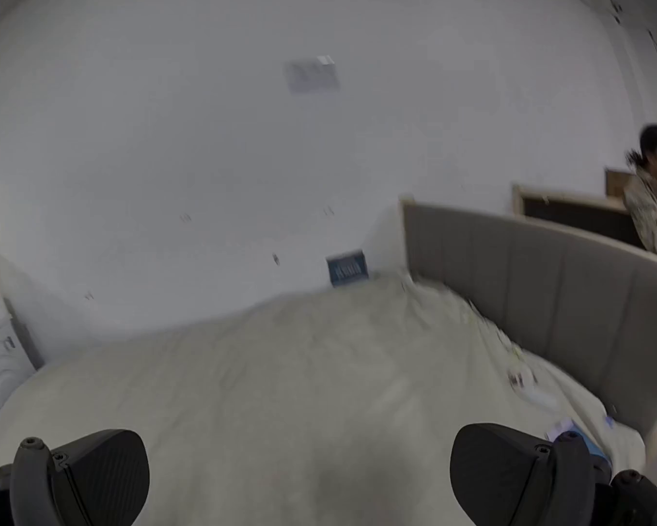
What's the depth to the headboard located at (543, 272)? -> 0.491 metres.
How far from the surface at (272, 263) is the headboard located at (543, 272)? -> 1.013 metres.
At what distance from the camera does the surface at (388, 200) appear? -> 1.253 metres.
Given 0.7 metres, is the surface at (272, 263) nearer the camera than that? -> No.
